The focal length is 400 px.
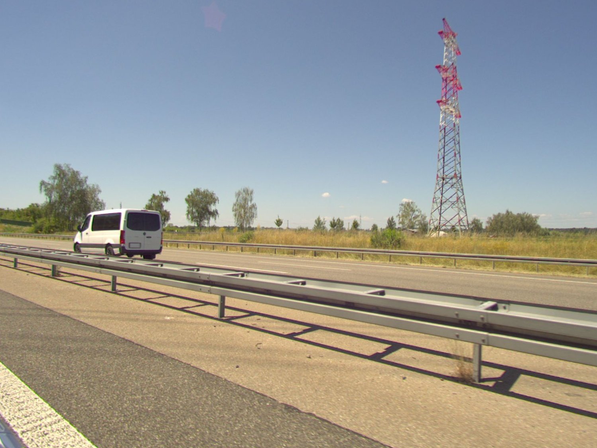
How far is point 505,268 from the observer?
21.7 metres

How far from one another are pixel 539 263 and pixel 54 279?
19918mm

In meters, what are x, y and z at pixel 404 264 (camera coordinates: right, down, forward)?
(6.17, 2.26, 23.12)

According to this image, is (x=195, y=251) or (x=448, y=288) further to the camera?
(x=195, y=251)

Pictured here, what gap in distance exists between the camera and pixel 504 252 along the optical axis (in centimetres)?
2365

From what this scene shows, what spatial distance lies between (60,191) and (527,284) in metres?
86.7

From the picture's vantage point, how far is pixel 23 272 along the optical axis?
518 inches

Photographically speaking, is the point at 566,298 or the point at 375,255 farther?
the point at 375,255

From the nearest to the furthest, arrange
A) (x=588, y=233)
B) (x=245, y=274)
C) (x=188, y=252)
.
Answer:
(x=245, y=274) < (x=188, y=252) < (x=588, y=233)

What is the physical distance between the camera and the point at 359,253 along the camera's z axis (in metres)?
25.6

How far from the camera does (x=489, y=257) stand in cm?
2044

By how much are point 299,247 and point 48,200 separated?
70.1 metres

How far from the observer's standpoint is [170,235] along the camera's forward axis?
1544 cm

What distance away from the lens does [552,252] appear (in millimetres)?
21963

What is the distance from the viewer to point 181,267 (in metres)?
16.9

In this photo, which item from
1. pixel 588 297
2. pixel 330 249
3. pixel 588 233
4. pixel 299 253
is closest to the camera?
pixel 588 297

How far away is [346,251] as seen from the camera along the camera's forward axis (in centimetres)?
2632

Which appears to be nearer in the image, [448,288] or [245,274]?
[448,288]

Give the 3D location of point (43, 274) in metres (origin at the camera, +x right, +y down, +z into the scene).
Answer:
(-8.04, 1.54, 12.60)

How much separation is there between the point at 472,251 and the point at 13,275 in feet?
76.5

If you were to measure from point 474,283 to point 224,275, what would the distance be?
8.55 metres

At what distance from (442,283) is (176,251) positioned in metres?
9.89

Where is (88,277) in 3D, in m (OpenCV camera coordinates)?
(-6.23, 1.55, 11.86)
